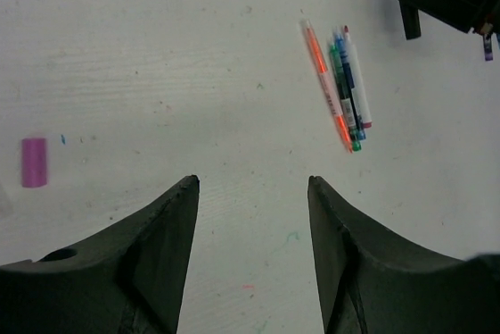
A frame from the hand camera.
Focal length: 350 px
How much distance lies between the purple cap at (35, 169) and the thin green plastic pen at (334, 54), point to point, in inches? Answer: 10.7
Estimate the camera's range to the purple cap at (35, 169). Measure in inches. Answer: 8.5
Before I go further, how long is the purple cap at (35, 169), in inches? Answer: 1.2
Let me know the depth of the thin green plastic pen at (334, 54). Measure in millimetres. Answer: 355
